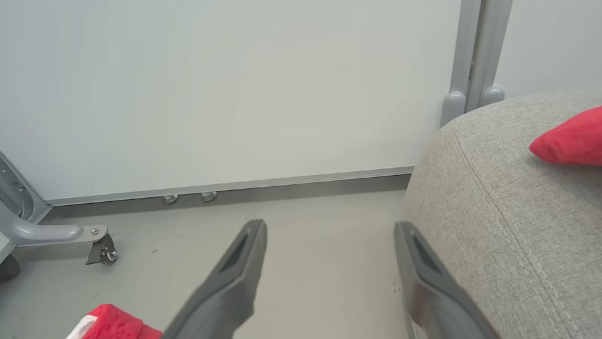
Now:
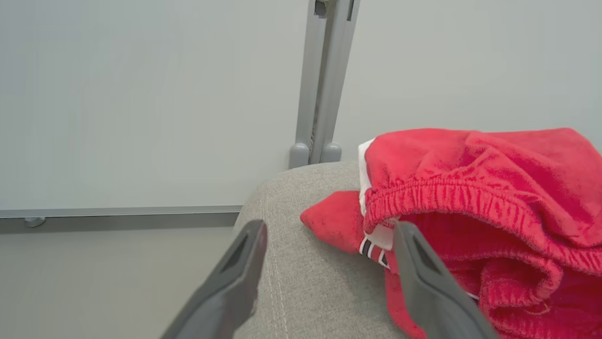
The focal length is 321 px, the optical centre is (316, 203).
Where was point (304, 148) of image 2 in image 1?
[460, 97]
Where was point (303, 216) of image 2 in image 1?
[535, 145]
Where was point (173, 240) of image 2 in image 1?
[324, 207]
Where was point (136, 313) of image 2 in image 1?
[304, 274]
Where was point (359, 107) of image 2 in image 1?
[530, 37]
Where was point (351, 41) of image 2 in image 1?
out of view
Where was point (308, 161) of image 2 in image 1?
[464, 112]
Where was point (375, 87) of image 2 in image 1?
[552, 8]
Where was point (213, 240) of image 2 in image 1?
[362, 206]
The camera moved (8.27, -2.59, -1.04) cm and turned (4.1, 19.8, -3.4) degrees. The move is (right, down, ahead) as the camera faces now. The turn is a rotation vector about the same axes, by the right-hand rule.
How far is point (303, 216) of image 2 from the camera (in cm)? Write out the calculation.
In image 1: (535, 145)
Lens distortion: small
With the camera's turn undone = (535, 145) rotated by (-4.1, -19.8, 3.4) degrees = (400, 183)
Disparity in x = 400 - 303 = 97 px
Pixels from centre = 400 - 316 = 84 px
Depth = (focal length * move right - pixels from centre * move ahead) / disparity = (321 * 8.27 - 84 * (-1.04)) / 97 = (2654.67 - (-87.36)) / 97 = 2742.03 / 97 = 28.3 cm
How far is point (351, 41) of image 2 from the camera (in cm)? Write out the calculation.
In image 1: out of view, so can't triangulate
Estimated depth ~ 54.6 cm
